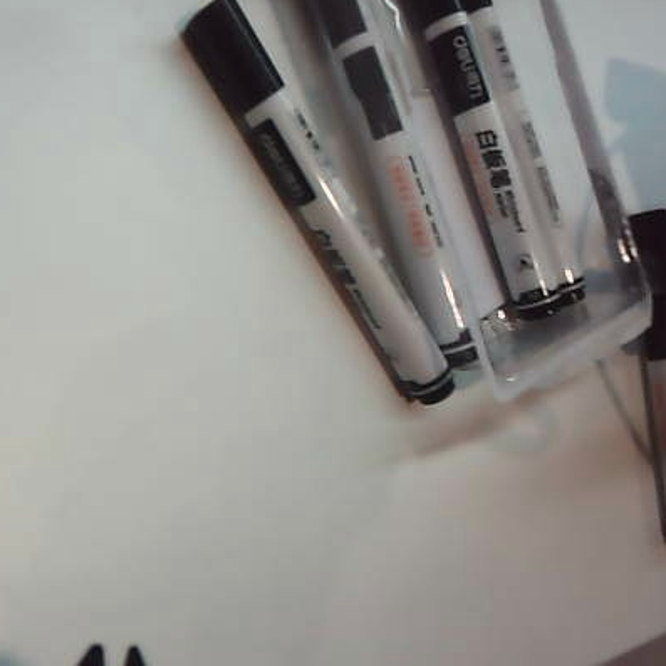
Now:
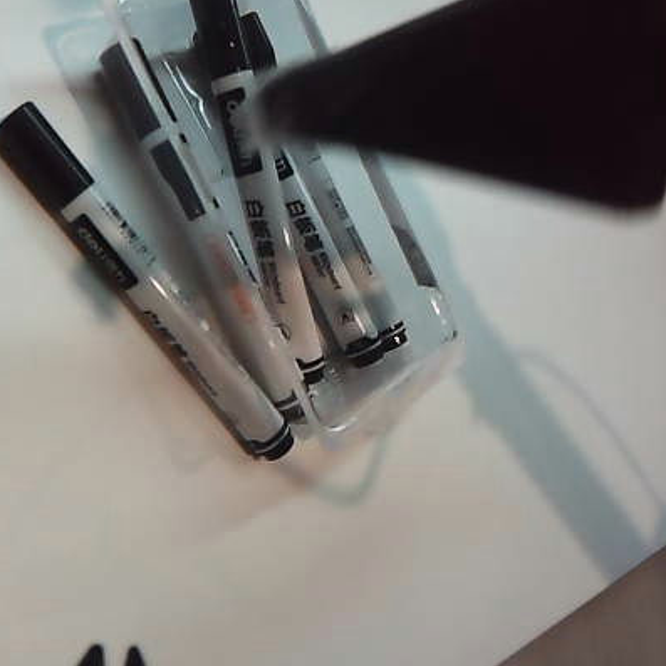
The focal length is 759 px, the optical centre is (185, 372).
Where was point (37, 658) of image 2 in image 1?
[177, 565]
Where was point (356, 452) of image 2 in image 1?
[512, 410]
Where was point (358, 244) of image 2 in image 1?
[547, 186]
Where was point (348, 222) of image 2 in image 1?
[540, 161]
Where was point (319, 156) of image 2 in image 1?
[519, 85]
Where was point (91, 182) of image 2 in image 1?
[281, 85]
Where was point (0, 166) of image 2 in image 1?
[188, 63]
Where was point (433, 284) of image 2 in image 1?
[625, 239]
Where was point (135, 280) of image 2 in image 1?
[312, 196]
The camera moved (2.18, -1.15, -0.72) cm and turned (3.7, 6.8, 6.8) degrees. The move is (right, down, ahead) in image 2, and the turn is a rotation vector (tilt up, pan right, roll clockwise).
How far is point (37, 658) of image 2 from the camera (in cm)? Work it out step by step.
Same point in image 1: (177, 565)
Lens distortion: small
Without the rotation = (177, 565) rotated by (-3.7, -6.8, -6.8) degrees = (112, 625)
Disparity in x = 112 − 37 = 75 px
Pixels from centre = 112 − 185 = -73 px
Depth = (focal length × move right − pixels from centre × move ahead) ÷ disparity = (759 × 2.18 − (-73) × (-0.72)) ÷ 75 = (1654.62 − 52.56) ÷ 75 = 1602.06 ÷ 75 = 21.4 cm
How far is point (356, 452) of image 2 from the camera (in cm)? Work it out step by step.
Same point in image 1: (512, 410)
Lens distortion: small
Without the rotation = (512, 410) rotated by (-3.7, -6.8, -6.8) degrees = (416, 424)
Disparity in x = 416 − 356 = 60 px
Pixels from centre = 416 − 185 = 231 px
Depth = (focal length × move right − pixels from centre × move ahead) ÷ disparity = (759 × 2.18 − 231 × (-0.72)) ÷ 60 = (1654.62 − (-166.32)) ÷ 60 = 1820.94 ÷ 60 = 30.3 cm
